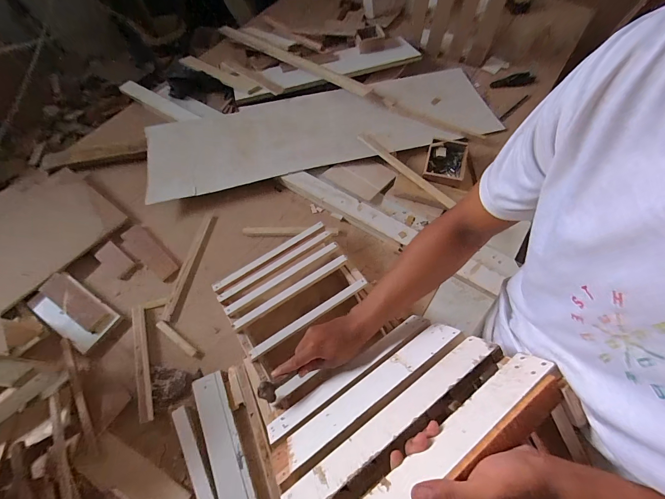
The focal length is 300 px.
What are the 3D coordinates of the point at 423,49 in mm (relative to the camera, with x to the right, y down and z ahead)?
(331, -724, 1079)

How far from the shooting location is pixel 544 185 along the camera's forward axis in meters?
0.297

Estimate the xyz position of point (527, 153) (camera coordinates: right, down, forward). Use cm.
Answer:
(20.4, -10.1, 31.2)

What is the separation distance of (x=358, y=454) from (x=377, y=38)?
1209mm

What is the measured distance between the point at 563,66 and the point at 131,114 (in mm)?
1470

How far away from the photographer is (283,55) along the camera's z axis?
3.503 feet

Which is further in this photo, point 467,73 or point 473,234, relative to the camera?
point 467,73

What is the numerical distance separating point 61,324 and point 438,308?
0.869 m

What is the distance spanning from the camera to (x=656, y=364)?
0.733 feet

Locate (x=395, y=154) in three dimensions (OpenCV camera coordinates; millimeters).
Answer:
(180, -274, 856)

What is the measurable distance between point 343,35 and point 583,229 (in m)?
1.159

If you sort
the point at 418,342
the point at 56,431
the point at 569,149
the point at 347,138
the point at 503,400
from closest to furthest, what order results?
the point at 569,149 → the point at 503,400 → the point at 418,342 → the point at 56,431 → the point at 347,138

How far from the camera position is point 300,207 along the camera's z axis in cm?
82.5

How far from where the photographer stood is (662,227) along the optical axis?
0.194 metres

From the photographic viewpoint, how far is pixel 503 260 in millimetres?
705

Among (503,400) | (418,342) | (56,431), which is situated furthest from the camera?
(56,431)

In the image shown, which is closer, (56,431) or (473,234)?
(473,234)

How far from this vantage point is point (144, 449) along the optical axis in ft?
1.858

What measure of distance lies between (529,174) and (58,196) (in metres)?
1.114

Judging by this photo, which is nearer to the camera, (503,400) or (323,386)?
(503,400)

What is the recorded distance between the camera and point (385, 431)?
0.365m

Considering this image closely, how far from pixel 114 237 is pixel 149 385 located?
414mm

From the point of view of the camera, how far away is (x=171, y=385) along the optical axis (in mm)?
627
